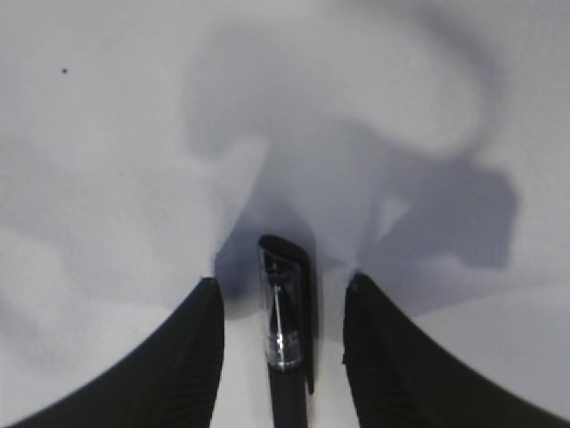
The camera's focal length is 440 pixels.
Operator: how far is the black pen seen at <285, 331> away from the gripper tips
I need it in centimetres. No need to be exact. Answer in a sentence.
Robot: The distance from the fingertips to the black pen seen at <285, 331> is 1cm.
